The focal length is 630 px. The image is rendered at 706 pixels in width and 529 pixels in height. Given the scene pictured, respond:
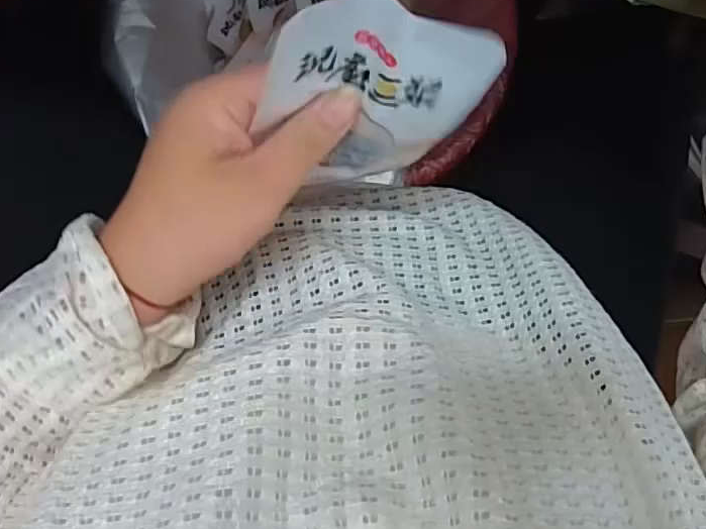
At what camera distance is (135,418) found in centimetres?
24.2

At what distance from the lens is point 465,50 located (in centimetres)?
22.7

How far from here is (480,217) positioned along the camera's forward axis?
1.287ft

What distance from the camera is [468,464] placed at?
211mm

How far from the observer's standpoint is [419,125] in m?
0.276

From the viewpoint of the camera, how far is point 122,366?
267 mm

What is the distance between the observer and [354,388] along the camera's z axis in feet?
0.827

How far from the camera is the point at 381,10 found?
0.714ft

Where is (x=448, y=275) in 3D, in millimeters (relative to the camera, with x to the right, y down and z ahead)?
(54, 6, 353)

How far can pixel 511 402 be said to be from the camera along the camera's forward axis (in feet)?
0.872
